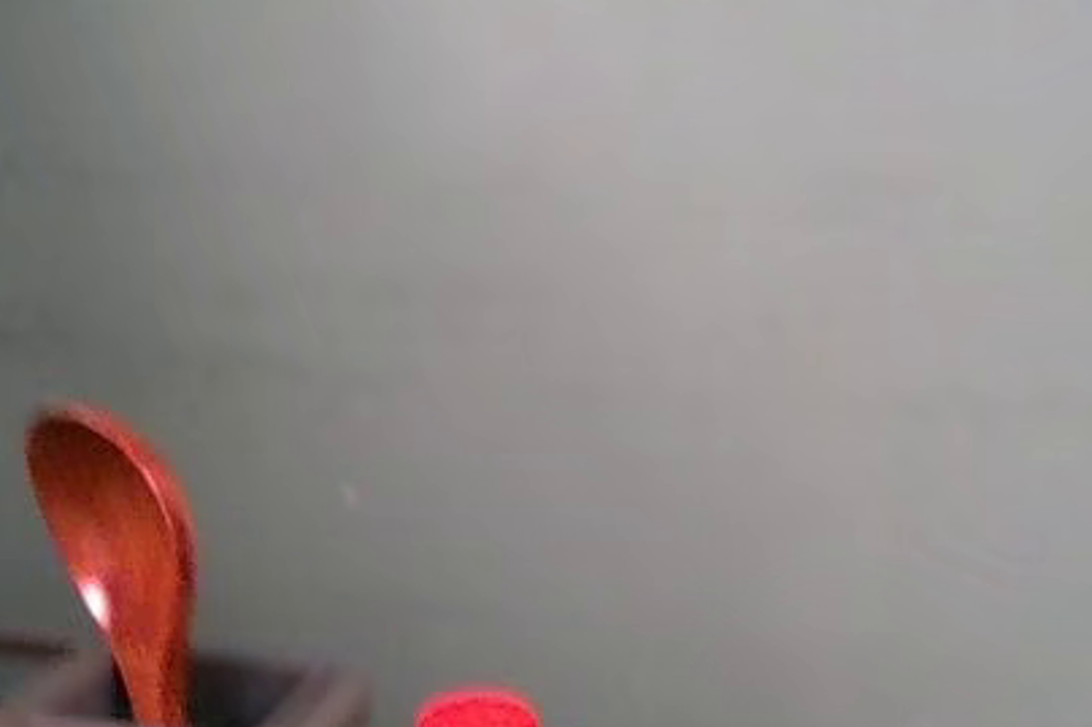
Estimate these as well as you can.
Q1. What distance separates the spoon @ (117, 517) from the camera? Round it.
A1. Close to 11 inches.

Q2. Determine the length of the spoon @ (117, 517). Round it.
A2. 3 inches, roughly.

